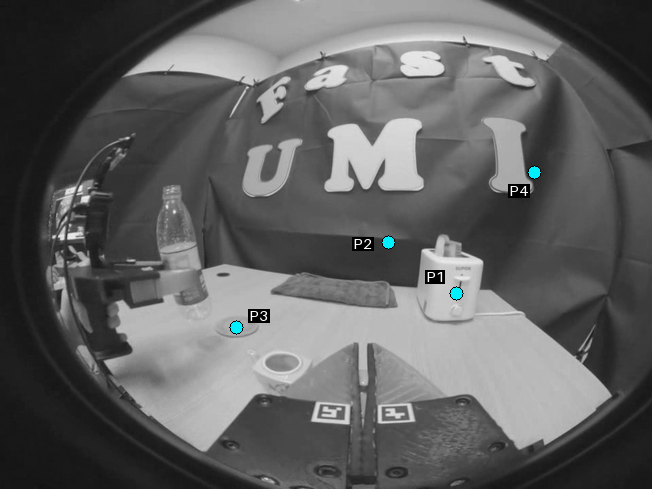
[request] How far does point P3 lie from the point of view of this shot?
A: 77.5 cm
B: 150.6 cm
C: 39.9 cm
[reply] C
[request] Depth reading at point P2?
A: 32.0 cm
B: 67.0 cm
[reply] B
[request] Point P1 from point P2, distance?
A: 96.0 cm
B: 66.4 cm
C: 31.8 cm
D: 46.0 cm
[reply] C
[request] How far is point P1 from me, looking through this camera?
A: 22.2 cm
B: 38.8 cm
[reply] B
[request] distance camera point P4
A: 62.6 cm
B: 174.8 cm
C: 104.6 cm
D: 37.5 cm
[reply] D
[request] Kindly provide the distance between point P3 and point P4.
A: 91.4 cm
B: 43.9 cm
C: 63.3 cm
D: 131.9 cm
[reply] A
